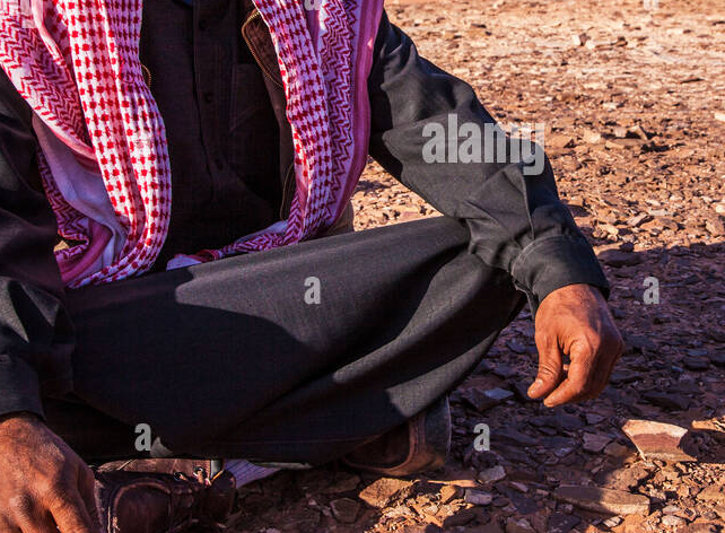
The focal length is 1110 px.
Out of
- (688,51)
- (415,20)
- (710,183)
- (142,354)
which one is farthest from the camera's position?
(415,20)

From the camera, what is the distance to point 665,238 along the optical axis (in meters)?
3.99

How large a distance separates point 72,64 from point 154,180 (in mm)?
279

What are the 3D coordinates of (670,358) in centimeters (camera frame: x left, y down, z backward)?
(-85, 26, -304)

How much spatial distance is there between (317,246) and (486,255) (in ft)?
1.11

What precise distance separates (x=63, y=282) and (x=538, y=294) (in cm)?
92

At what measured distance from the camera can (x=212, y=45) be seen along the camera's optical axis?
2462mm

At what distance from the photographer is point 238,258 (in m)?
2.24

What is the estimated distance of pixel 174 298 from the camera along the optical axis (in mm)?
2172

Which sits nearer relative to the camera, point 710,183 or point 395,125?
point 395,125

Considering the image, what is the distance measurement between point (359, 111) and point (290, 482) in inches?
33.0

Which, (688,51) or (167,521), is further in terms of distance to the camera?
(688,51)

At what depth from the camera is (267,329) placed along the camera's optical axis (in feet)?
7.17

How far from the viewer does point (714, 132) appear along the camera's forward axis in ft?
17.6

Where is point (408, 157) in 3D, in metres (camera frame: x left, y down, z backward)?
(-0.10, -0.24, -2.48)

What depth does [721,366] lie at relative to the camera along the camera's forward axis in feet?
9.78

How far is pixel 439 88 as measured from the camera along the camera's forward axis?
8.23ft

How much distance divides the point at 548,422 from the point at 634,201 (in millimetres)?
1903

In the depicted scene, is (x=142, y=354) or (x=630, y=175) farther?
(x=630, y=175)

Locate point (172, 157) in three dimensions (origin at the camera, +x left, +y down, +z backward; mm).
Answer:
(409, -237, -2463)

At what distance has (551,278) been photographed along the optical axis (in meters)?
2.15

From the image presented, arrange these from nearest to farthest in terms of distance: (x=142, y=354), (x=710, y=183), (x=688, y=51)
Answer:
(x=142, y=354), (x=710, y=183), (x=688, y=51)

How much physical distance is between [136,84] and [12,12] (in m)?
0.26
